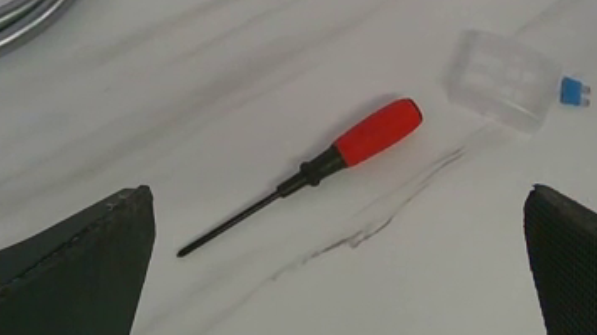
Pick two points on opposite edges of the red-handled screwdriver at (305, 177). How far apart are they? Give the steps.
Physical size: about 16.4 cm
Edge pixels: (182, 256), (416, 107)
Apparent size = sqrt((416 - 182)^2 + (256 - 107)^2) = 277 px
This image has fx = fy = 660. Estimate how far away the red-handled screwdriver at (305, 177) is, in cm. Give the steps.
Depth = focal length * physical size / apparent size = 660 * 16.4 / 277 = 39.1 cm
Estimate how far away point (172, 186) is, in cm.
39.7
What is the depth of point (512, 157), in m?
0.42
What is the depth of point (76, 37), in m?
0.44
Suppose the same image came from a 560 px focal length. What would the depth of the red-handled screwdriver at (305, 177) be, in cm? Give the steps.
Depth = focal length * physical size / apparent size = 560 * 16.4 / 277 = 33.2 cm
